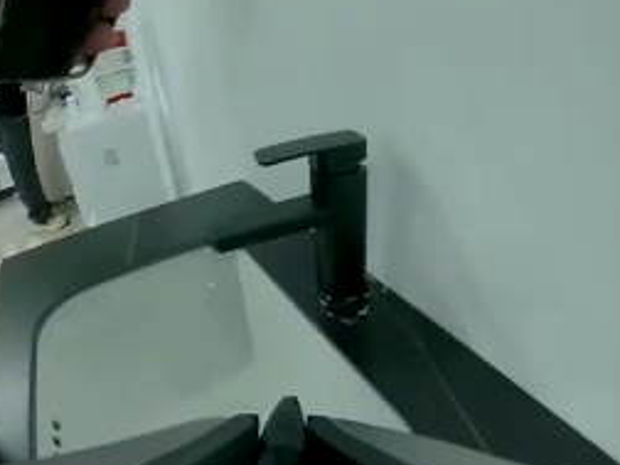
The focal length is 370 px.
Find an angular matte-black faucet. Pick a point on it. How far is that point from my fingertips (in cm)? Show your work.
Where the fingertips would meet: pixel (274, 411), depth ~ 10.7 cm
Angular matte-black faucet: pixel (333, 210), depth ~ 34.1 cm
Forward = object depth - fingertip depth = 34.1 - 10.7 = 23.4 cm
Right of the fingertips ~ 4.0 cm
Down from the fingertips ~ -7.7 cm
Straight-line distance = sqrt(forward**2 + right**2 + down**2) = sqrt(23.4**2 + 4.0**2 + (-7.7)**2) = 25.0 cm
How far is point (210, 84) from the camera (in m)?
0.735
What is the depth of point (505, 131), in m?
0.236
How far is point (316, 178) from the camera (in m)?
0.330
